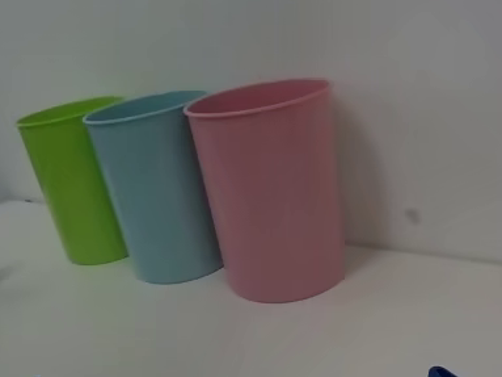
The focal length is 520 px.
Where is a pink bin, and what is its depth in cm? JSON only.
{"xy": [269, 172], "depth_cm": 49.6}
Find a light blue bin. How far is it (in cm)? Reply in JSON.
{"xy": [148, 163], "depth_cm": 57.9}
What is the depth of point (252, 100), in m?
0.600
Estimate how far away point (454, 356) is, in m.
0.435
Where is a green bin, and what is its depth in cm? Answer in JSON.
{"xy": [59, 149], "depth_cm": 68.3}
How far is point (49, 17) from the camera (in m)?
0.782
